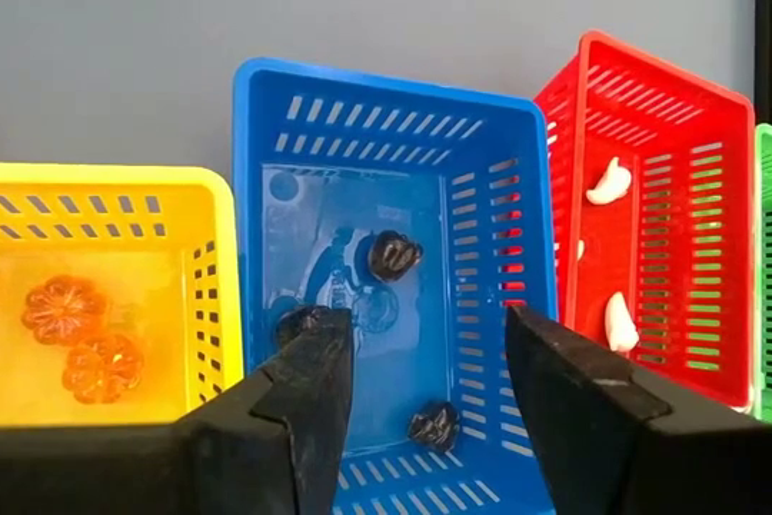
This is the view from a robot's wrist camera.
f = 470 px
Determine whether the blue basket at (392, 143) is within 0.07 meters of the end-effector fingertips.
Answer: No
